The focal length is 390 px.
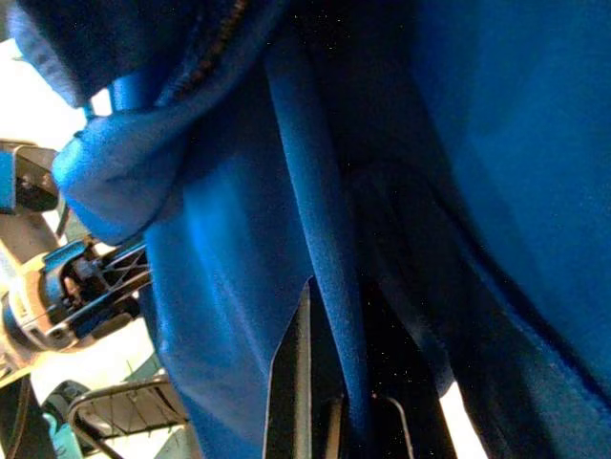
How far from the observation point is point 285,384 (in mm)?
68

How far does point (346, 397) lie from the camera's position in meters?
0.064

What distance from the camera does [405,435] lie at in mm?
60

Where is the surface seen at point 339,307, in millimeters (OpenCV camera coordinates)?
(7, 15, 71)

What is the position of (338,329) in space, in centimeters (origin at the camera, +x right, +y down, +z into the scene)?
(0.6, 1.9, 6.9)

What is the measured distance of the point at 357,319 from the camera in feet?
0.231

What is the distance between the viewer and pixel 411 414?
6.1 cm

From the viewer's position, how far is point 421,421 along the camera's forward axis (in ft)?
0.199

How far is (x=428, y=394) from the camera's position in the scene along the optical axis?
6.4 cm

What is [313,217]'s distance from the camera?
0.071m

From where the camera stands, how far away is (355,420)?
6.2cm

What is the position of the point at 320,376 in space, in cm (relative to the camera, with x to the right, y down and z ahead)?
(0.3, 2.6, 6.6)
